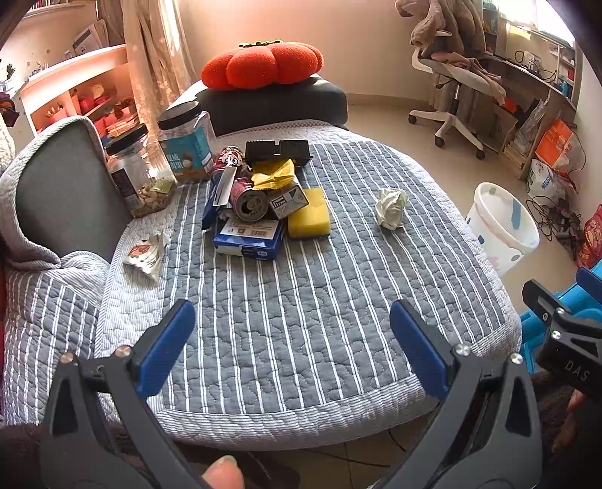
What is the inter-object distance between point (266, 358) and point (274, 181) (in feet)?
0.710

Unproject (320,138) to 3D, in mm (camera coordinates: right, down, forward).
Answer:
(71, -238, 524)

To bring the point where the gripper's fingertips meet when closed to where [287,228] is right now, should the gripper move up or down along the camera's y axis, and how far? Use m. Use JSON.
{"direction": "up", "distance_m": 0.048}

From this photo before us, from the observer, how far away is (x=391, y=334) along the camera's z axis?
237 millimetres

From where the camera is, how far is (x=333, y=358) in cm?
22.7

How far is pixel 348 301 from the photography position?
27.2cm

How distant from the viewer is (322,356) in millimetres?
231

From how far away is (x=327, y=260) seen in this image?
315 mm

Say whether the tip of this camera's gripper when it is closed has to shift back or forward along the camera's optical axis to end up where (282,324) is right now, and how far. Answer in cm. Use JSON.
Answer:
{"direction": "forward", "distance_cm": 12.8}

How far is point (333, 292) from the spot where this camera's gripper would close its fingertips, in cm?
16.6

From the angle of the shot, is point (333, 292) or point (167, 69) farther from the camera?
point (167, 69)

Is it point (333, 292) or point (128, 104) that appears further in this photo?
point (128, 104)

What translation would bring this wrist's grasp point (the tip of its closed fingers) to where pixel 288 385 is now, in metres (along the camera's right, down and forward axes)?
(-0.002, 0.124, 0.080)

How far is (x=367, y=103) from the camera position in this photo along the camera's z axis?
1.484 metres

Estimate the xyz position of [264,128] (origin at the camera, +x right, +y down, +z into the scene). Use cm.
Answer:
(-7.1, -29.3, 57.9)

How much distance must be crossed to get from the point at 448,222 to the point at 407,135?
1070 mm

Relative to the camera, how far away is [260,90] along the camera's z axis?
0.541m

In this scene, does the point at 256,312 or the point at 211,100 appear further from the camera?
the point at 211,100

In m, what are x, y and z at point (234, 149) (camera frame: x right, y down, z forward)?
(-0.114, -0.177, 0.438)

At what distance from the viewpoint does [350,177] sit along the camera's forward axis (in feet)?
1.417

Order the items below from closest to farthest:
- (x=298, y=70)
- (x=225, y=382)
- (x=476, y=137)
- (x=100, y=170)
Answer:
(x=225, y=382) → (x=100, y=170) → (x=298, y=70) → (x=476, y=137)

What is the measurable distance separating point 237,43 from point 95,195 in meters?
1.404

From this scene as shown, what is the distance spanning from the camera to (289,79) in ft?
1.669

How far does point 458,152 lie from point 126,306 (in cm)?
157.6

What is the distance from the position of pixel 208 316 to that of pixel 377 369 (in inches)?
8.38

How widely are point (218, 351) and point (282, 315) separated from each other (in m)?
0.091

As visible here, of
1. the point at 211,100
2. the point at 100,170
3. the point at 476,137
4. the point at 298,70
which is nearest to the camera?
the point at 100,170
